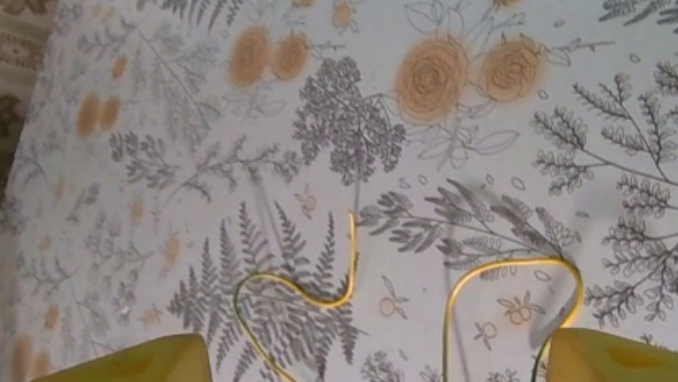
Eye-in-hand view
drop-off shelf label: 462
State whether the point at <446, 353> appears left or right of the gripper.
right
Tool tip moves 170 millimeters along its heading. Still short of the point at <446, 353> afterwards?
No
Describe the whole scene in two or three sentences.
A light surface is covered with a botanical print of dark ferns, leafy sprigs and orange-tinted roses. Thin, curving yellow and green strands, possibly wire, lie or rise over the lower part of the view. Two yellow gripper fingers show at the bottom left and bottom right edges.
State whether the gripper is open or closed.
Open
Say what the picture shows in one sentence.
The picture shows yellow gripper fingers and curving yellow-green strands in front of a pale surface printed with leaves and orange flowers.
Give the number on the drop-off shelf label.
462
